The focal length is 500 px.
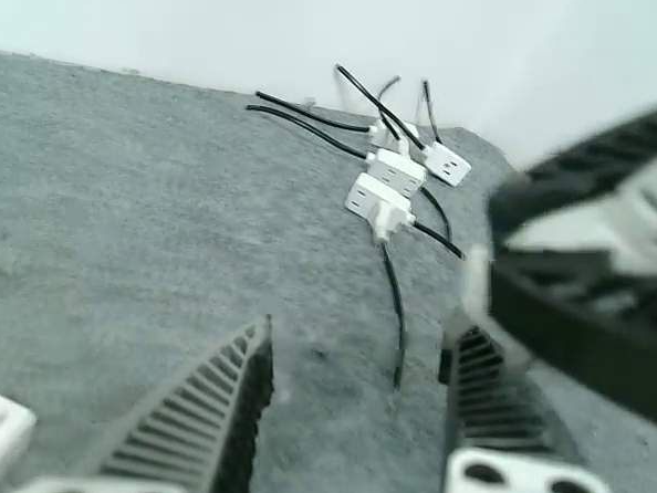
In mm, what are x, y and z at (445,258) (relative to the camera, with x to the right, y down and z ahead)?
(98, 10, 420)

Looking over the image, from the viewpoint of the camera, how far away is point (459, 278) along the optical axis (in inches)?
16.05

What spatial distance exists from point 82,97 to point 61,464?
0.278m

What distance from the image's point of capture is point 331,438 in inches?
9.65

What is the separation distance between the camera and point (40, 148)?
311 millimetres

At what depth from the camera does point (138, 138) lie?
362 millimetres

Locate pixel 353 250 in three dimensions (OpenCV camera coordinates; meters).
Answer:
(0.019, 0.003, 0.373)

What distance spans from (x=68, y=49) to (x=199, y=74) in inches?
4.34

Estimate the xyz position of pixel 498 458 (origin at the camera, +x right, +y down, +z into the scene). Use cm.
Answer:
(2.5, 3.1, 7.3)

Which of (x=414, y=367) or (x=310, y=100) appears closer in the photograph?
(x=414, y=367)

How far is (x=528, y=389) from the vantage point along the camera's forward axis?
0.307 feet

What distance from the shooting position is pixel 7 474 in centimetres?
17.8

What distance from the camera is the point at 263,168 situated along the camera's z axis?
40.5cm

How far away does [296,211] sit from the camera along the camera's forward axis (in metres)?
0.379

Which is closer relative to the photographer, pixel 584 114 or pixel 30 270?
pixel 30 270

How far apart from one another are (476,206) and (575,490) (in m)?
0.476

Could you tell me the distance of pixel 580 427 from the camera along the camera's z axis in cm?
32.7

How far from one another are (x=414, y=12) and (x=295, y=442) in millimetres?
472

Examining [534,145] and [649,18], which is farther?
[534,145]

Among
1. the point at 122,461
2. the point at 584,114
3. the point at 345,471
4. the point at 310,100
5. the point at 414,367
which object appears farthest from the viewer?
the point at 584,114

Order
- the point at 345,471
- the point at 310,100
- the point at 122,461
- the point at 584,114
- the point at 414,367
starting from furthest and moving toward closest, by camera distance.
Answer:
the point at 584,114, the point at 310,100, the point at 414,367, the point at 345,471, the point at 122,461

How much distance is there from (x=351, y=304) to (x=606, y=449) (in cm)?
18.8
